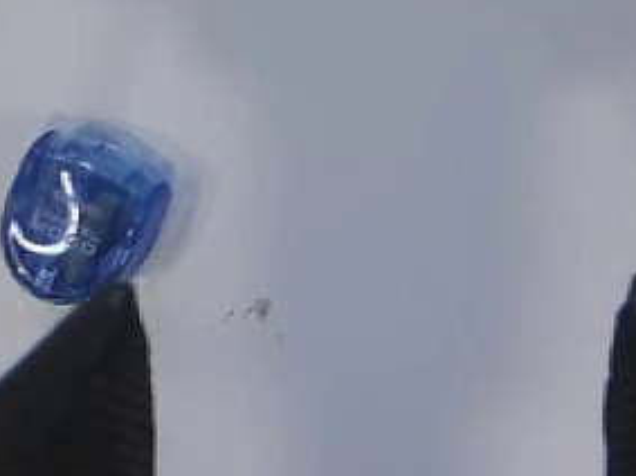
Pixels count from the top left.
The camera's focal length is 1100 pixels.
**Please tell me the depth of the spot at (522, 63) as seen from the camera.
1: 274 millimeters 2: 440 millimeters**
1

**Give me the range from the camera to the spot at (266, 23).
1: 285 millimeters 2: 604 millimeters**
1

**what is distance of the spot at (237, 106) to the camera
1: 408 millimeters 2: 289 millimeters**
2

